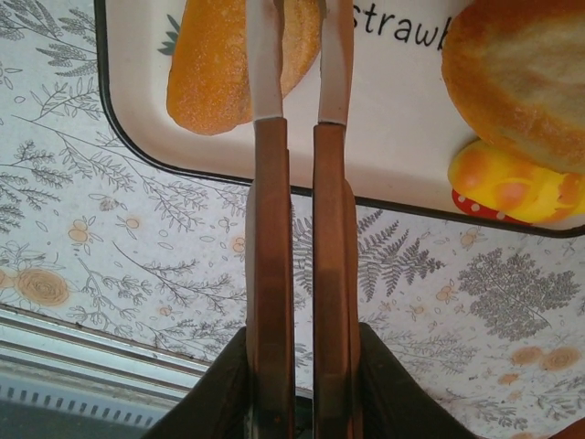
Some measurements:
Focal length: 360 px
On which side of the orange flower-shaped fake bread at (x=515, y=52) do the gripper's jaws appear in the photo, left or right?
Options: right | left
left
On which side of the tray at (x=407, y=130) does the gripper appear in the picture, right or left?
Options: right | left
left
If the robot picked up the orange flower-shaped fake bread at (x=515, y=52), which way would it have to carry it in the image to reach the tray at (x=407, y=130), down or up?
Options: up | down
down
